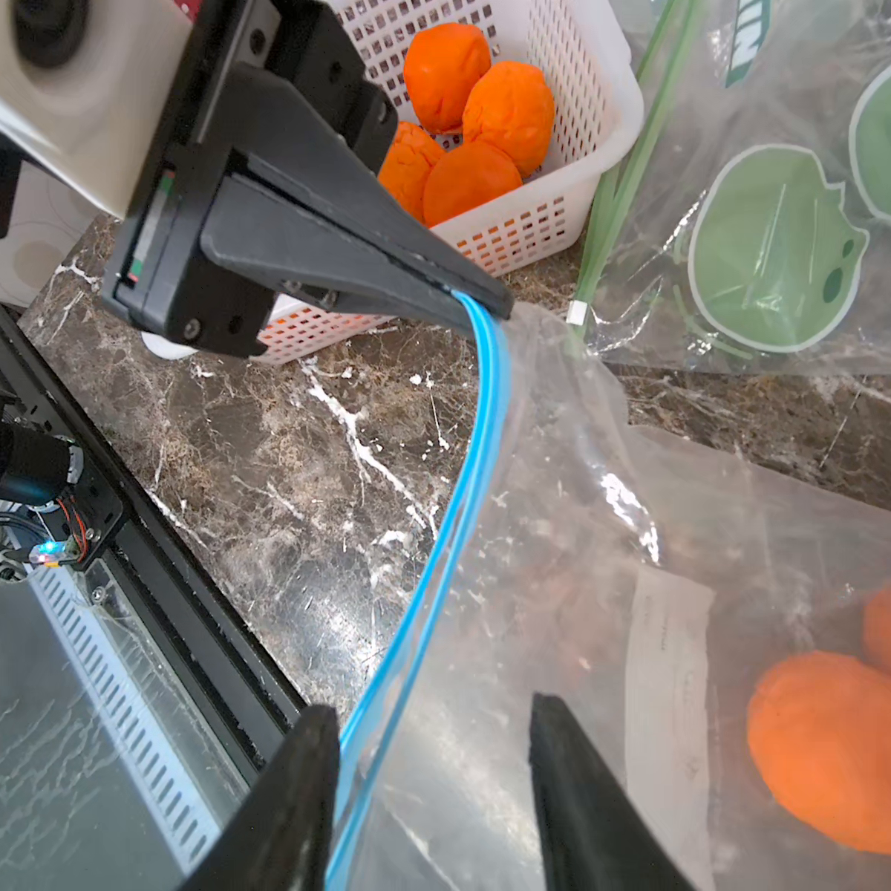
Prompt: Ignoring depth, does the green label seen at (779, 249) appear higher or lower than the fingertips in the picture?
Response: higher

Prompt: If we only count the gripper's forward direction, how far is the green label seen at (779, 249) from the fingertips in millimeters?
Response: 236 mm

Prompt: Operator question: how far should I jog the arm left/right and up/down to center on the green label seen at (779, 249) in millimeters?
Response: 193 mm to the right, 53 mm up

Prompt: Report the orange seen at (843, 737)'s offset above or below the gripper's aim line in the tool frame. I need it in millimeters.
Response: 107 mm down

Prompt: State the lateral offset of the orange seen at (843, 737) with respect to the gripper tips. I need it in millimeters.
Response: 169 mm to the right

